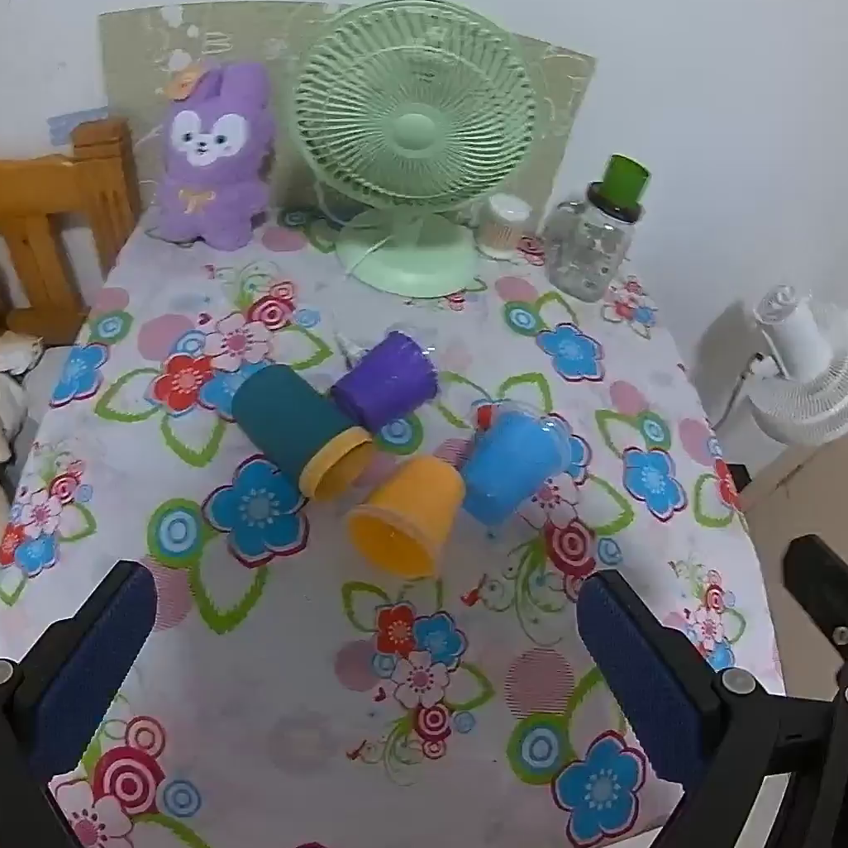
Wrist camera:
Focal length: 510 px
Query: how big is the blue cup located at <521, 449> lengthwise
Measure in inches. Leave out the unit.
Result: 3.8
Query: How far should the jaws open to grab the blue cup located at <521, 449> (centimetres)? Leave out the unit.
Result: 6.2
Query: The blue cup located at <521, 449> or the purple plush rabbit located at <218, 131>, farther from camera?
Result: purple plush rabbit
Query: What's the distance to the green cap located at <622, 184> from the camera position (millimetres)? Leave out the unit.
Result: 480
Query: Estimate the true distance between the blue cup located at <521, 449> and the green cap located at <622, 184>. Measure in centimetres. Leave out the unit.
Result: 35.4
